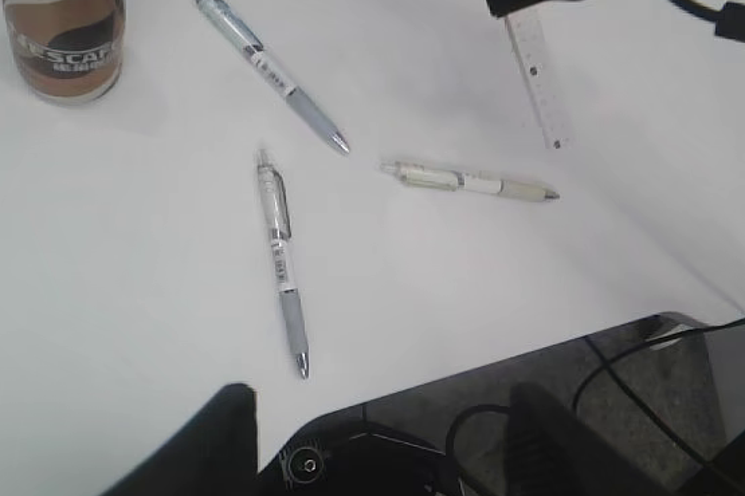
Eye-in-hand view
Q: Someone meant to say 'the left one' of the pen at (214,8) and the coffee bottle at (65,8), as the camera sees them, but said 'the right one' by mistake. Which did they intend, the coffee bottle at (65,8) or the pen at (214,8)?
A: the coffee bottle
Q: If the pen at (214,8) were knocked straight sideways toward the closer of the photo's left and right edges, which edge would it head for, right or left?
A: left
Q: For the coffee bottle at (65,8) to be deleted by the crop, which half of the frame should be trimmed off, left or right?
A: left
